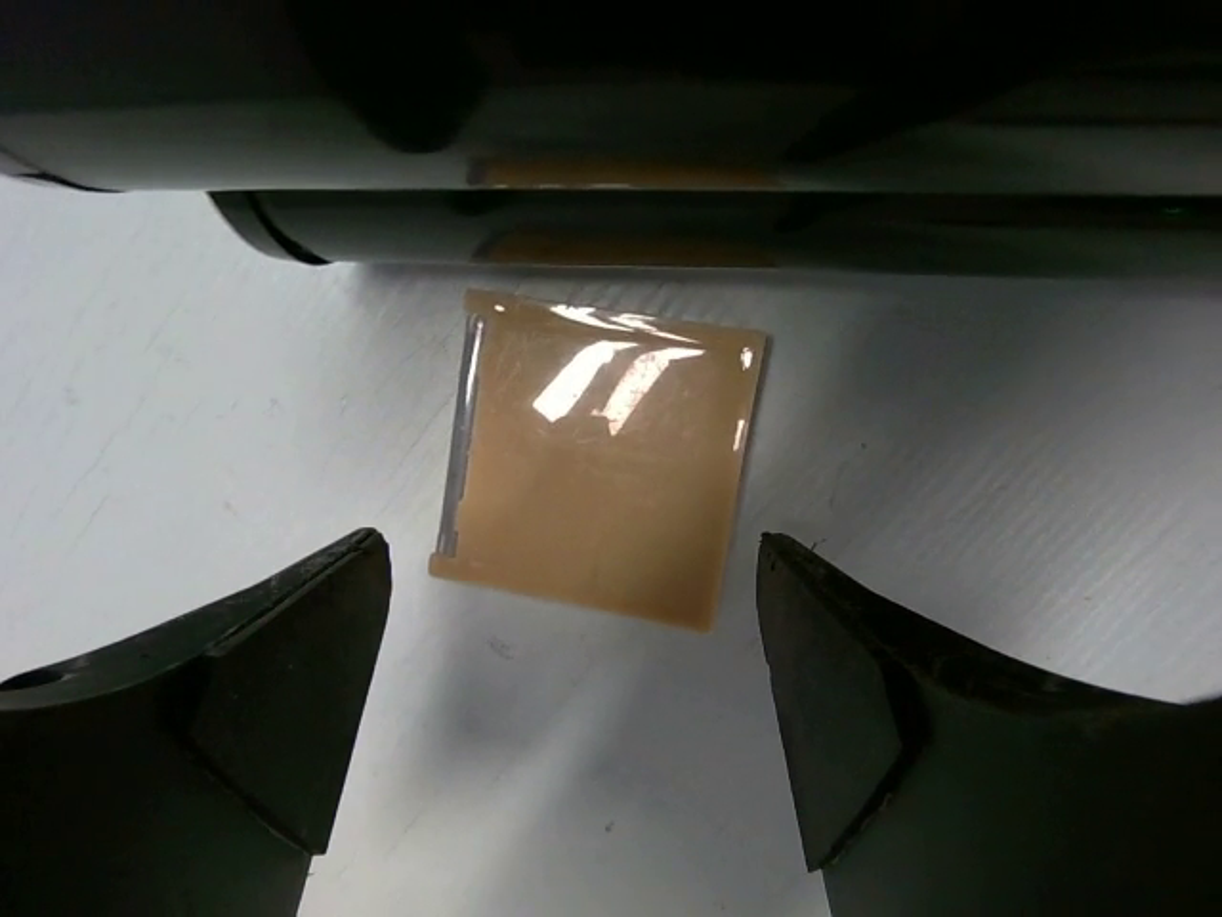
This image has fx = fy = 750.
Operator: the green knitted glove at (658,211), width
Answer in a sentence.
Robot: I can't answer that: there isn't a green knitted glove in the photo.
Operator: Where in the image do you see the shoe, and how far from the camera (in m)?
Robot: There isn't a shoe in this view.
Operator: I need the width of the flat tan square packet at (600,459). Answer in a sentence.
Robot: The width of the flat tan square packet at (600,459) is 0.069 metres.
